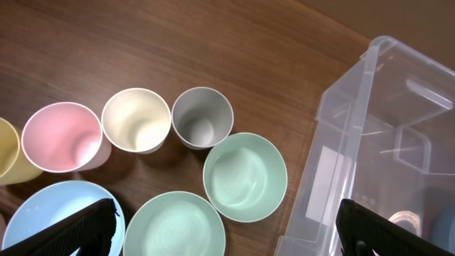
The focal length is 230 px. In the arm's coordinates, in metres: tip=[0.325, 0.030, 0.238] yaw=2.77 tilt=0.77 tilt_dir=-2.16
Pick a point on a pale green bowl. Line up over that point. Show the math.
Pale green bowl: pixel (245, 173)
Spot straight below the gripper: (191, 200)
Offset right in the image ≈ 0.083 m
Offset up in the image ≈ 0.041 m
Image right, in the arm's axes = (cos(yaw), sin(yaw)) = (cos(2.77), sin(2.77)) = (-0.932, 0.363)
Image up, in the arm's axes = (-sin(yaw), cos(yaw)) = (-0.363, -0.932)
Move = offset right · image right + offset up · image up = 0.083 · (-0.932, 0.363) + 0.041 · (-0.363, -0.932) = (-0.092, -0.008) m
Target = tip + move = (0.325, 0.030) + (-0.092, -0.008) = (0.233, 0.022) m
Length of the move = √((-0.092)² + (-0.008)²) = 0.092 m
Lined up before the move (within 0.02 m)? 0.092 ≥ 0.02, so no
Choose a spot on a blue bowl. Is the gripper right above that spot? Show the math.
Blue bowl: pixel (67, 196)
Spot straight below the gripper: (191, 200)
Offset right in the image ≈ -0.156 m
Offset up in the image ≈ 0.004 m
Image right, in the arm's axes = (cos(yaw), sin(yaw)) = (cos(2.77), sin(2.77)) = (-0.932, 0.363)
Image up, in the arm's axes = (-sin(yaw), cos(yaw)) = (-0.363, -0.932)
Move = offset right · image right + offset up · image up = -0.156 · (-0.932, 0.363) + 0.004 · (-0.363, -0.932) = (0.144, -0.060) m
Target = tip + move = (0.325, 0.030) + (0.144, -0.060) = (0.469, -0.030) m
Length of the move = √(0.144² + (-0.060)²) = 0.156 m
Lined up (within 0.02 m)? 0.156 ≥ 0.02, so no
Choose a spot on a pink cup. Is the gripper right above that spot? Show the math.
Pink cup: pixel (67, 146)
Spot straight below the gripper: (191, 200)
Offset right in the image ≈ -0.167 m
Offset up in the image ≈ 0.067 m
Image right, in the arm's axes = (cos(yaw), sin(yaw)) = (cos(2.77), sin(2.77)) = (-0.932, 0.363)
Image up, in the arm's axes = (-sin(yaw), cos(yaw)) = (-0.363, -0.932)
Move = offset right · image right + offset up · image up = -0.167 · (-0.932, 0.363) + 0.067 · (-0.363, -0.932) = (0.131, -0.123) m
Target = tip + move = (0.325, 0.030) + (0.131, -0.123) = (0.456, -0.093) m
Length of the move = √(0.131² + (-0.123)²) = 0.180 m
Lined up (within 0.02 m)? 0.180 ≥ 0.02, so no
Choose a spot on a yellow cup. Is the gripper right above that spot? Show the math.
Yellow cup: pixel (19, 171)
Spot straight below the gripper: (191, 200)
Offset right in the image ≈ -0.184 m
Offset up in the image ≈ 0.029 m
Image right, in the arm's axes = (cos(yaw), sin(yaw)) = (cos(2.77), sin(2.77)) = (-0.932, 0.363)
Image up, in the arm's axes = (-sin(yaw), cos(yaw)) = (-0.363, -0.932)
Move = offset right · image right + offset up · image up = -0.184 · (-0.932, 0.363) + 0.029 · (-0.363, -0.932) = (0.161, -0.094) m
Target = tip + move = (0.325, 0.030) + (0.161, -0.094) = (0.486, -0.064) m
Length of the move = √(0.161² + (-0.094)²) = 0.186 m
Lined up (within 0.02 m)? 0.186 ≥ 0.02, so no
